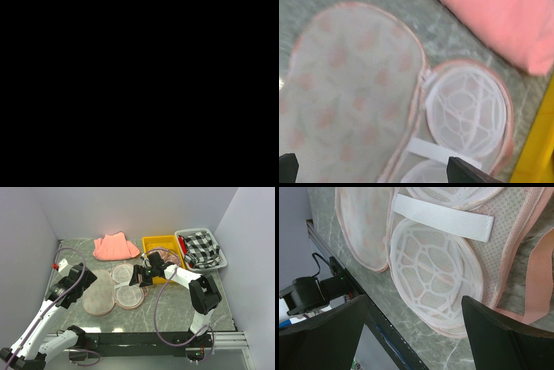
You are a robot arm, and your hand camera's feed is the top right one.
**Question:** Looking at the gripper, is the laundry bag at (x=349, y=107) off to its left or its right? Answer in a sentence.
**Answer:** With respect to the fingers, the laundry bag at (x=349, y=107) is located on the left.

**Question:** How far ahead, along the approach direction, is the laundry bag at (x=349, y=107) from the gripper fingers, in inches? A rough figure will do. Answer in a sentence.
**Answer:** To be level with the laundry bag at (x=349, y=107), the gripper must still advance 7 in.

